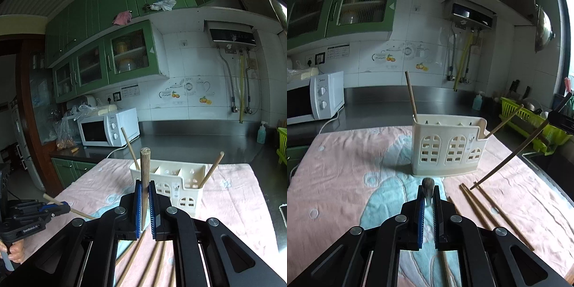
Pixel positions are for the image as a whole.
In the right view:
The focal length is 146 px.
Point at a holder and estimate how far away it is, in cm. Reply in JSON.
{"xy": [448, 151], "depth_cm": 33.9}
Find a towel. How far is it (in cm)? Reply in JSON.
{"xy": [338, 179], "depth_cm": 31.2}
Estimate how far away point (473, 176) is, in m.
0.39
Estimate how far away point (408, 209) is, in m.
0.09
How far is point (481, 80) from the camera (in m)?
1.09
